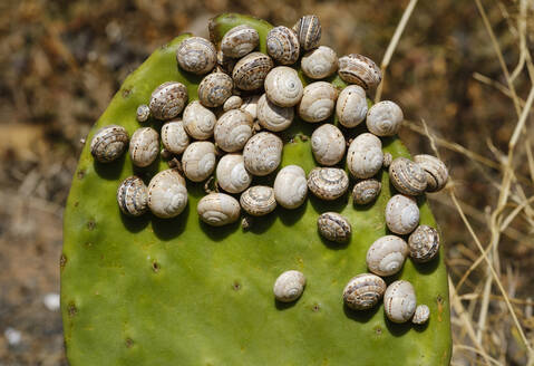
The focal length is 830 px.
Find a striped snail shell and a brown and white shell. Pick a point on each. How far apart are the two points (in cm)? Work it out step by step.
Striped snail shell: at (363, 291), depth ≈ 31.8 cm
Brown and white shell: at (328, 145), depth ≈ 31.7 cm
Gap in the image plane ≈ 5.7 cm
Depth gap = 31.8 - 31.7 = 0.1 cm
Straight-line distance = √(gap in the image plane² + depth gap²) = √(5.7² + 0.1²) = 5.7 cm
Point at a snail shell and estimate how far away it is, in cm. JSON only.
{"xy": [167, 194], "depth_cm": 32.4}
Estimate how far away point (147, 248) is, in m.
0.339
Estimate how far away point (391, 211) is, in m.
0.317
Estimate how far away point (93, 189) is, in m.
0.338
